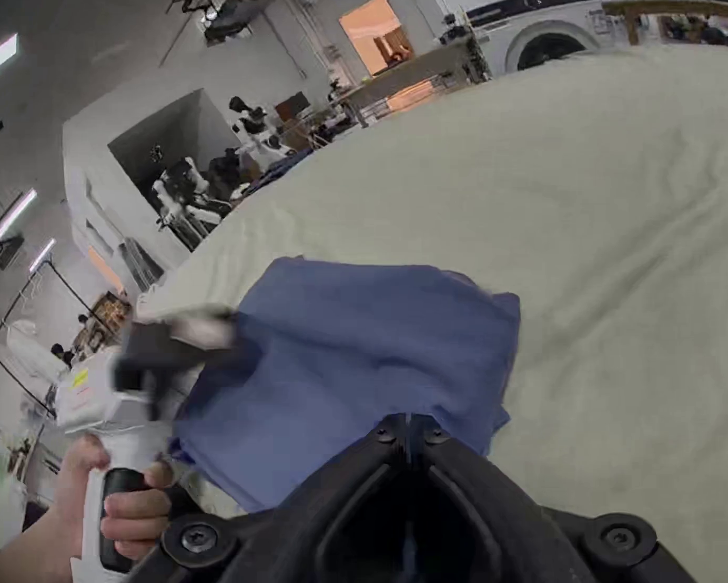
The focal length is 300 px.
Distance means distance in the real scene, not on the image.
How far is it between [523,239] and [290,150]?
4.089m

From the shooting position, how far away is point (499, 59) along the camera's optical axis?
925 millimetres

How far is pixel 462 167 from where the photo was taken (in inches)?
12.55

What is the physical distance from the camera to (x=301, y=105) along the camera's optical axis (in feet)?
16.096

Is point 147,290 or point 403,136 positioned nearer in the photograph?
point 403,136

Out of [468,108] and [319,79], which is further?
[319,79]

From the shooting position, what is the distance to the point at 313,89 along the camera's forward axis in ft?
17.000

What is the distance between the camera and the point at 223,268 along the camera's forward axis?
57.2 centimetres

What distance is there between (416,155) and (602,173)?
0.301 meters

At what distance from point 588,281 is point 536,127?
11.06 inches

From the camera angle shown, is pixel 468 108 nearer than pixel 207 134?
Yes

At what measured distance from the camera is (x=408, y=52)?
4748 millimetres

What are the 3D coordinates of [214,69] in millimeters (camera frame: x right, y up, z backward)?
(-2788, 3795, -3911)

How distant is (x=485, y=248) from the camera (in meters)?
0.202

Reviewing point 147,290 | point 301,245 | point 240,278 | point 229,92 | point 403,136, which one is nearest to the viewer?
point 301,245

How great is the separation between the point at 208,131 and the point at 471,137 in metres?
5.599

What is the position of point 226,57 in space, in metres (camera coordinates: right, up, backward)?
(-2.694, 4.187, -4.040)

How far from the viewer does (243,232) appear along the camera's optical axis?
2.294ft

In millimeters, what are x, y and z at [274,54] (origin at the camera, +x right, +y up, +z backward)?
(-2002, 4722, -4692)

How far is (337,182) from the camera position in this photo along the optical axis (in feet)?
1.819

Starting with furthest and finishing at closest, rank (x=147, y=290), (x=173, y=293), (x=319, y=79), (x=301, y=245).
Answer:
(x=319, y=79), (x=147, y=290), (x=173, y=293), (x=301, y=245)

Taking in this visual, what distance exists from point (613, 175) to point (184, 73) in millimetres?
5802

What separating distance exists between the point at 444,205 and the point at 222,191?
5.054 metres
